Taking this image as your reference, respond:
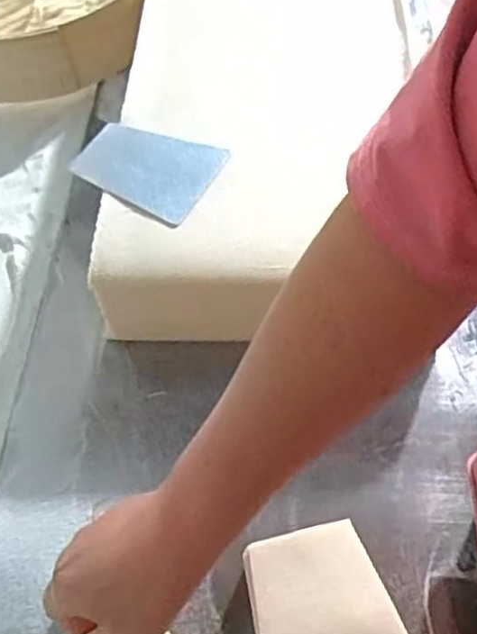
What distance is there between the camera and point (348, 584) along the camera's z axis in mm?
402

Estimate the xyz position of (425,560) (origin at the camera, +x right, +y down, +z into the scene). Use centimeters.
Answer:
(12.1, 15.7, 44.9)

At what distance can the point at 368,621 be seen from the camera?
0.388m

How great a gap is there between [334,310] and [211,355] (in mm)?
237

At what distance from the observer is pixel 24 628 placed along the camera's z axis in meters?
0.435

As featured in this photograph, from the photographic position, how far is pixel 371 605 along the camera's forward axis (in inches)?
15.50

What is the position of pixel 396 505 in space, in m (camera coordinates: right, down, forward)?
(0.107, 0.128, 0.471)

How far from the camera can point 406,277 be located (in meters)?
0.307

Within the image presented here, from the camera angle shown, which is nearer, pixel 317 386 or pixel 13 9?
pixel 317 386

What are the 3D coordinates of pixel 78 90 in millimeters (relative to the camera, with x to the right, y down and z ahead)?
(-172, -246, 748)

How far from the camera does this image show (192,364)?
545 mm

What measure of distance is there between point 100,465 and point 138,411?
49 mm

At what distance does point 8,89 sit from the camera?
70.9 cm

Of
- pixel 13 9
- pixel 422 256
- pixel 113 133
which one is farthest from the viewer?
pixel 13 9

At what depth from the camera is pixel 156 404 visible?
522 mm

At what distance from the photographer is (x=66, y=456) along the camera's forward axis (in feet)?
1.628

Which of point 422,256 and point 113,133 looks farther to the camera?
point 113,133

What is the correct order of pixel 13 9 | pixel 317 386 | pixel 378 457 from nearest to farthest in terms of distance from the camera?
1. pixel 317 386
2. pixel 378 457
3. pixel 13 9

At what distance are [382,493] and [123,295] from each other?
0.229 meters

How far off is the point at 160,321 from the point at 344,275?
0.232m

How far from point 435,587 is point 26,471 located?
285 mm

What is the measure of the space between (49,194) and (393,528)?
436 millimetres

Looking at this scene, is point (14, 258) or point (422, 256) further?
point (14, 258)
